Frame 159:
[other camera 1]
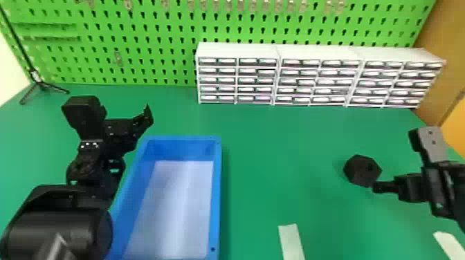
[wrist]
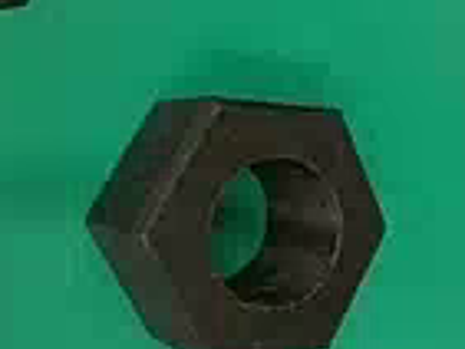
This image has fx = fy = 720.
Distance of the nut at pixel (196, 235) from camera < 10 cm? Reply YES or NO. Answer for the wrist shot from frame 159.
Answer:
NO
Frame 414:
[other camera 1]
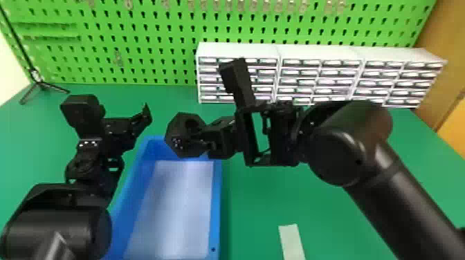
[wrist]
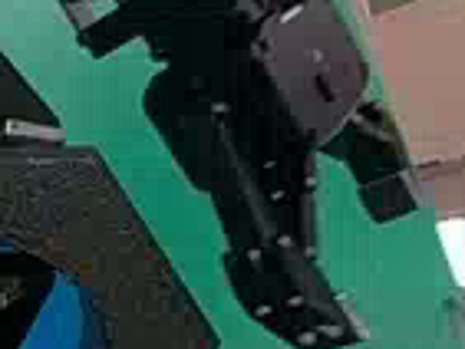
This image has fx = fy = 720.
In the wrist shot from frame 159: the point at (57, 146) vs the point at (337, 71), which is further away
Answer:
The point at (337, 71) is further.
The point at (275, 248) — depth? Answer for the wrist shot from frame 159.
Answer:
Somewhere near 28.0 cm.
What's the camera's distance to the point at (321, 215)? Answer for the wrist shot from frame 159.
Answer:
I'd say 25.7 cm.
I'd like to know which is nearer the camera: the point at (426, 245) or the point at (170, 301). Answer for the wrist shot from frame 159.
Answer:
It looks like the point at (170, 301) is nearer.
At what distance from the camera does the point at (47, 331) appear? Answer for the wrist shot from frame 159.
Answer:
About 25.7 cm from the camera.
